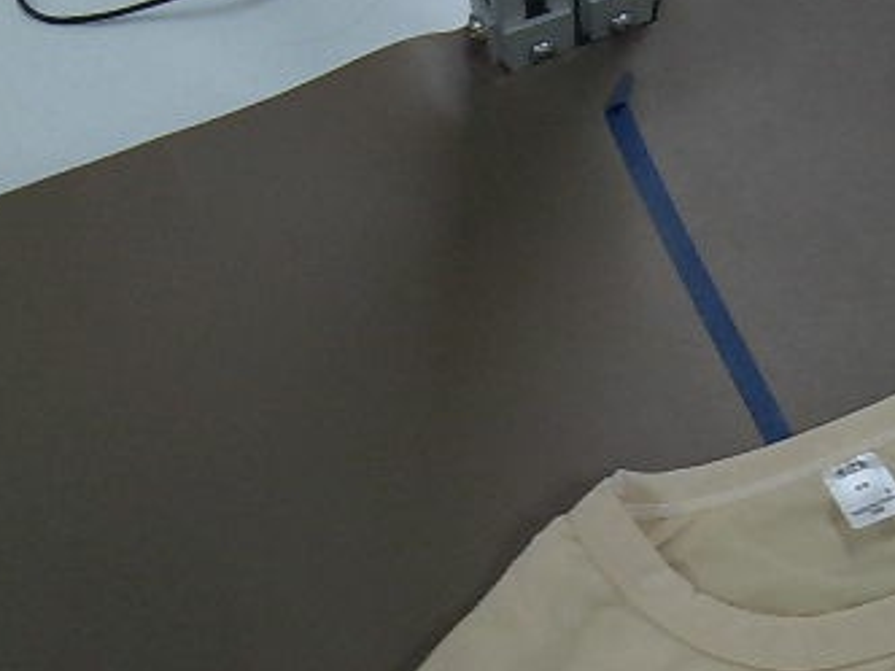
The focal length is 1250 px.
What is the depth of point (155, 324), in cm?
44.3
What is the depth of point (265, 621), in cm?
40.5
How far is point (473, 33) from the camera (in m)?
0.477
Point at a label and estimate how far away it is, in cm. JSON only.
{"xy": [863, 486], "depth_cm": 41.3}
